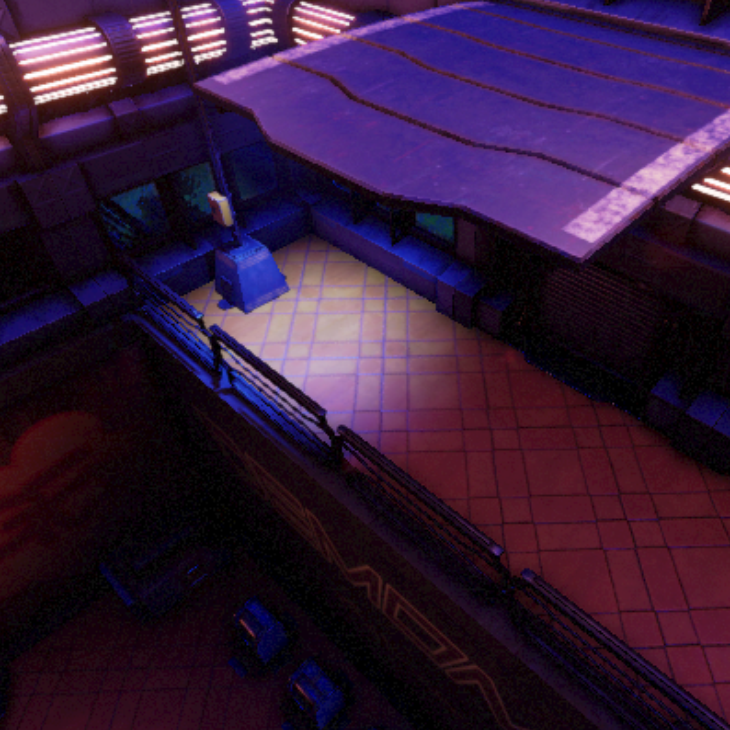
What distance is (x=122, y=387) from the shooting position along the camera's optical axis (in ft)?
40.4

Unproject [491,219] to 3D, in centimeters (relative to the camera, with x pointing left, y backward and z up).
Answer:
(-81, -365, 90)

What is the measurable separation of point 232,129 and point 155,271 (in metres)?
3.01

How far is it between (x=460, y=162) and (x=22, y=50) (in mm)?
7271

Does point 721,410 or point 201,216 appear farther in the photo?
point 201,216

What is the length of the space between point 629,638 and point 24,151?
10.8 metres

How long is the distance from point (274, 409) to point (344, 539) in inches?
89.1

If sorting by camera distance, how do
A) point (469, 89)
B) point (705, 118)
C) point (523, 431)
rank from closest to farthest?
point (705, 118)
point (469, 89)
point (523, 431)

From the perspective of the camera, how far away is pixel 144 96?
10768 mm

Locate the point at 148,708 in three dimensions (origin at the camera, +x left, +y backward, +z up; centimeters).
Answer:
(427, -1201, -691)

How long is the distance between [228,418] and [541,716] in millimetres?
6519

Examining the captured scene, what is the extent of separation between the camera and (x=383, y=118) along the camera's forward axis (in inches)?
189

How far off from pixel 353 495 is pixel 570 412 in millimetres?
3863

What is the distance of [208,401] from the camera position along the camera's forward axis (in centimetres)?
1071

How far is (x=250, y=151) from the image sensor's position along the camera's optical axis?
42.2 ft

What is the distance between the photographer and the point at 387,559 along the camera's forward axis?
7.94 m

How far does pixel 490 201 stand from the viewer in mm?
3792

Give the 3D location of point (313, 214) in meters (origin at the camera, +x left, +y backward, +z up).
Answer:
(1.05, -13.51, 3.29)

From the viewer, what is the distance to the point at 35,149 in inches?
384

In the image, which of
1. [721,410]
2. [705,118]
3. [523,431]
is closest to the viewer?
[705,118]

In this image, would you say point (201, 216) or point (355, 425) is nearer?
point (355, 425)

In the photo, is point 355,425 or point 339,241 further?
point 339,241

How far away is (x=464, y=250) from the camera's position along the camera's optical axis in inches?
429
